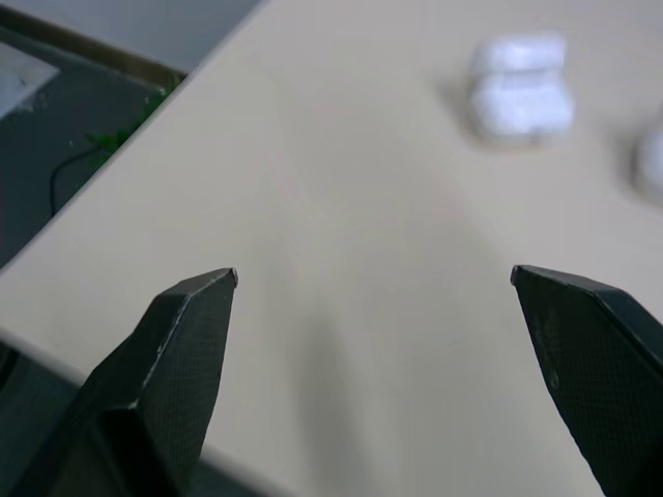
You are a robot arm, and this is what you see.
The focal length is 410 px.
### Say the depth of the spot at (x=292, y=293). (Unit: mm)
About 163 mm

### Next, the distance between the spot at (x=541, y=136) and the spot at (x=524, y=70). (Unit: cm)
About 3.5 cm

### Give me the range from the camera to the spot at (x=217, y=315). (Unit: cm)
About 8.4 cm

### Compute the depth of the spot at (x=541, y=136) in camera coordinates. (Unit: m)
About 0.211 m

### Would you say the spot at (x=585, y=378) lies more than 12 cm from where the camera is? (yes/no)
No

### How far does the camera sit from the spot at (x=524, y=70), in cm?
About 20.8 cm

